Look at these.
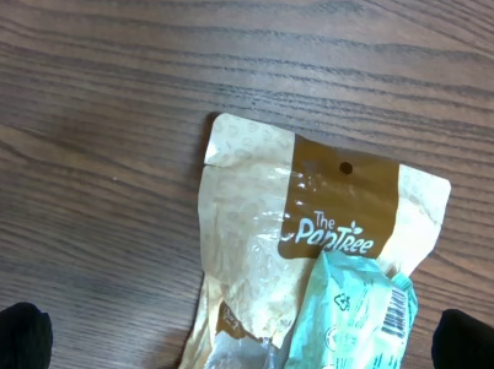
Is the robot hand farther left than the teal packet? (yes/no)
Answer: Yes.
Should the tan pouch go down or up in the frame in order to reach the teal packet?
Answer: down
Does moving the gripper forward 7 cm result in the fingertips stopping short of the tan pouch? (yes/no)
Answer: Yes.
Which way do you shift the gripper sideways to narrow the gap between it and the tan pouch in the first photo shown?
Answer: right
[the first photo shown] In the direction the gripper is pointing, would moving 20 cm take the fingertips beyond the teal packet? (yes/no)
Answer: Yes.
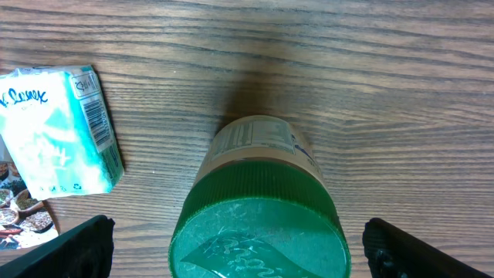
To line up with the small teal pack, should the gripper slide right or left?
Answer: left
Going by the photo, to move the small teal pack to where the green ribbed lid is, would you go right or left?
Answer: right
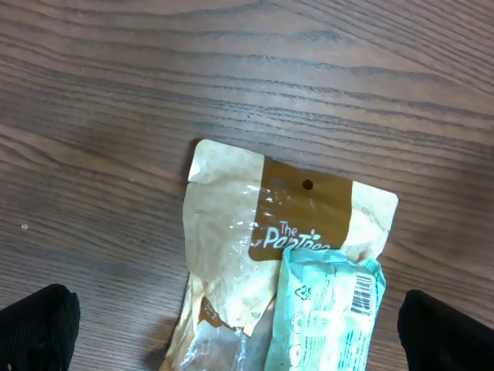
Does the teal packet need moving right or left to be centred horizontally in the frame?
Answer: left
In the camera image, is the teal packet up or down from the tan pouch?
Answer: down
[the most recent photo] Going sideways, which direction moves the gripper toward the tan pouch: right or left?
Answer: right
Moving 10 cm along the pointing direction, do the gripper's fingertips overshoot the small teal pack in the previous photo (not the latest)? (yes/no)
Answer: Yes.
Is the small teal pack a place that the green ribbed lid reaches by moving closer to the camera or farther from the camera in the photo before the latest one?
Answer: farther
